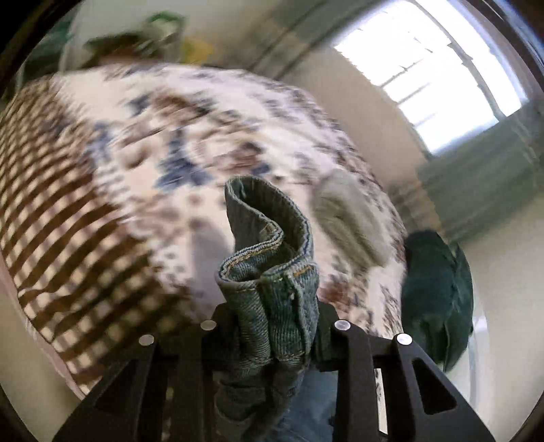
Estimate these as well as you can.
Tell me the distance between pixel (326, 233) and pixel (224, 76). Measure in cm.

73.2cm

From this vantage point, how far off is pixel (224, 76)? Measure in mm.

668mm

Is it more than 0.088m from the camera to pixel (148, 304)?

yes

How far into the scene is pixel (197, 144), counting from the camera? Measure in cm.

39.4cm

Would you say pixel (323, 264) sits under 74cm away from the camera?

yes

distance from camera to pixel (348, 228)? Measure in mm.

543mm

